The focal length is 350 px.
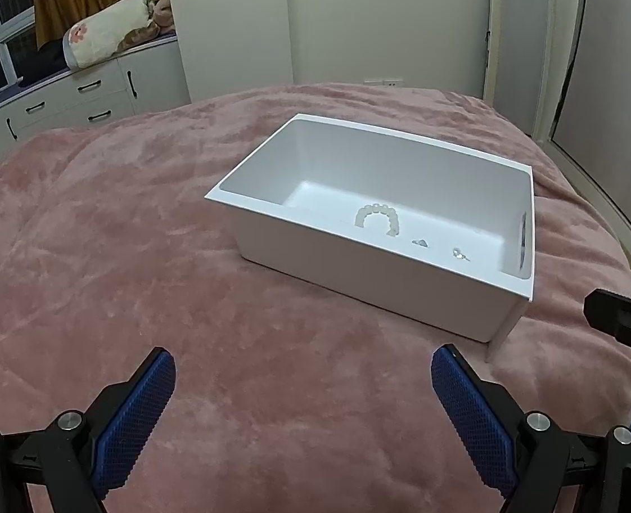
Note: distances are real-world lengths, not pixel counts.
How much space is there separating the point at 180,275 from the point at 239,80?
971 millimetres

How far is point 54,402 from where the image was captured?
0.816 feet

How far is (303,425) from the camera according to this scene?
0.835 ft

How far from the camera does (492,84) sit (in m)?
1.196

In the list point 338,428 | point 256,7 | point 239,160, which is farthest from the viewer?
point 256,7

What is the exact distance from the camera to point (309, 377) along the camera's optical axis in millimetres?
281

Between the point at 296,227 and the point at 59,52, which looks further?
the point at 59,52

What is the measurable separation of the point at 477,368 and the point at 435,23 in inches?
52.55

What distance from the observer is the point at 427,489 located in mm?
209

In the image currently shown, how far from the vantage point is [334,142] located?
401 mm

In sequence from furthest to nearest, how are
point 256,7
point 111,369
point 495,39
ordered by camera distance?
point 495,39 → point 256,7 → point 111,369

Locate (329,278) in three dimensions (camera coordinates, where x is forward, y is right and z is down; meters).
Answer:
(0.326, 0.013, 0.020)

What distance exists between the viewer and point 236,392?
0.277m

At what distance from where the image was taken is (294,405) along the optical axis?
10.50 inches

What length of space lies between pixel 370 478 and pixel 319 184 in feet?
1.170

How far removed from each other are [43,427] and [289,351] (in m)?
0.265

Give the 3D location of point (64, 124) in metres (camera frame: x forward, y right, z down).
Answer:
(1.302, -1.252, -0.669)

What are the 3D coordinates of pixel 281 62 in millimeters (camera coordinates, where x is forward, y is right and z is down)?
(1059, -112, -673)

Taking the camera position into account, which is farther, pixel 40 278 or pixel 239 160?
pixel 239 160

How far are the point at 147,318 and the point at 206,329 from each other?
2.67 inches

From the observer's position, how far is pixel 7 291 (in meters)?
0.318

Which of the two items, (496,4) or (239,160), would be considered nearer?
(239,160)

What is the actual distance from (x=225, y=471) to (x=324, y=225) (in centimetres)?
21.2
